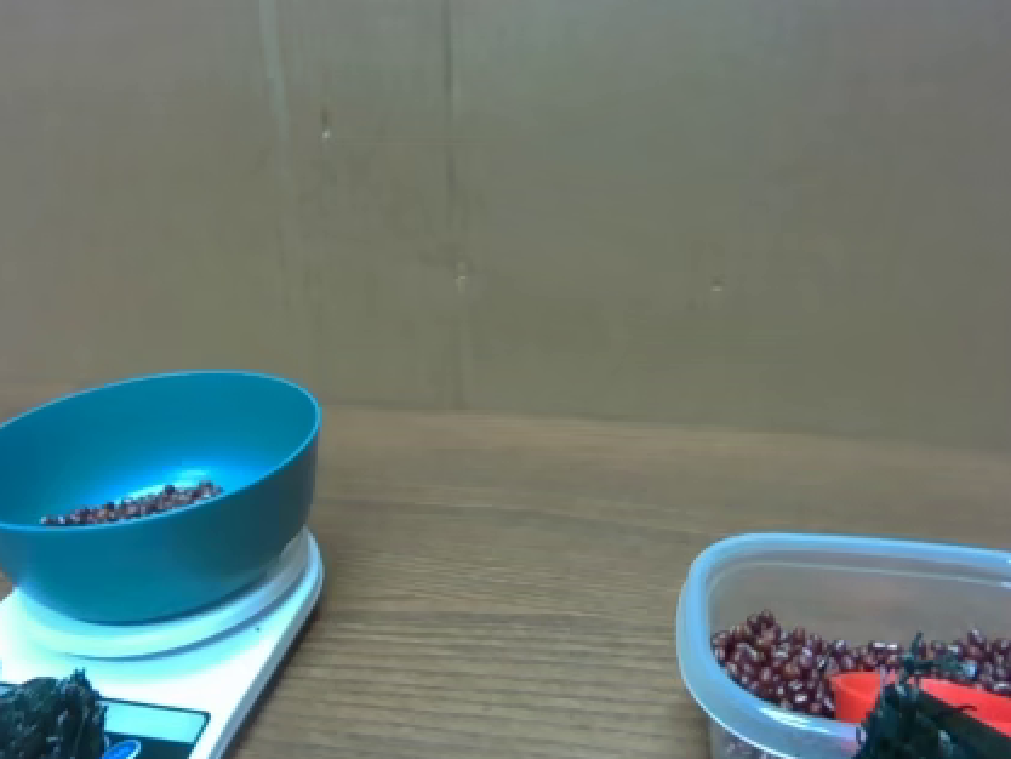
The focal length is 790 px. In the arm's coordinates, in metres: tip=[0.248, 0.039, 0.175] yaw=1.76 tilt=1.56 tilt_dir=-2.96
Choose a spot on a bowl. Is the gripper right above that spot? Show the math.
Bowl: at (178, 427)
Spot straight below the gripper: below the picture
Error right in the picture ~ -0.180 m
Error up in the picture ~ 0.337 m
Picture right, in the arm's axes = (cos(yaw), sin(yaw)) = (cos(1.76), sin(1.76)) = (-0.188, 0.982)
Picture up, in the arm's axes = (-sin(yaw), cos(yaw)) = (-0.982, -0.188)
Move = error right * picture right + error up * picture up = -0.180 * (-0.188, 0.982) + 0.337 * (-0.982, -0.188) = (-0.297, -0.240) m
New position = tip + move = (0.248, 0.039) + (-0.297, -0.240) = (-0.049, -0.201) m
Length of the move = sqrt((-0.297)**2 + (-0.240)**2) = 0.382 m
Lined up (within 0.02 m)? 0.382 >= 0.02, so no
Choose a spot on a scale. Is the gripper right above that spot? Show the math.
Scale: at (183, 670)
Spot straight below the gripper: below the picture
Error right in the picture ~ -0.137 m
Error up in the picture ~ 0.194 m
Picture right, in the arm's axes = (cos(yaw), sin(yaw)) = (cos(1.76), sin(1.76)) = (-0.188, 0.982)
Picture up, in the arm's axes = (-sin(yaw), cos(yaw)) = (-0.982, -0.188)
Move = error right * picture right + error up * picture up = -0.137 * (-0.188, 0.982) + 0.194 * (-0.982, -0.188) = (-0.165, -0.171) m
New position = tip + move = (0.248, 0.039) + (-0.165, -0.171) = (0.083, -0.132) m
Length of the move = sqrt((-0.165)**2 + (-0.171)**2) = 0.238 m
Lined up (within 0.02 m)? 0.238 >= 0.02, so no
